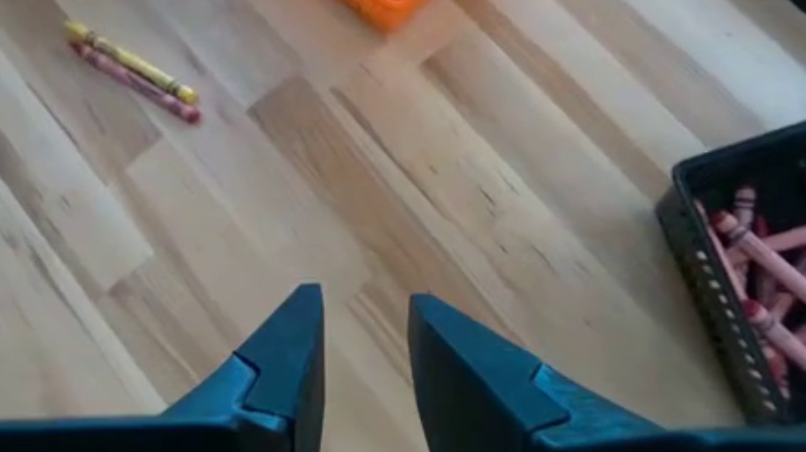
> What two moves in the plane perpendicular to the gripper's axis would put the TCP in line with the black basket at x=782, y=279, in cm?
It's 20.7 cm to the right and 6.7 cm down.
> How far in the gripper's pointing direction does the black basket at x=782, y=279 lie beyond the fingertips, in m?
I'd say 0.146 m.
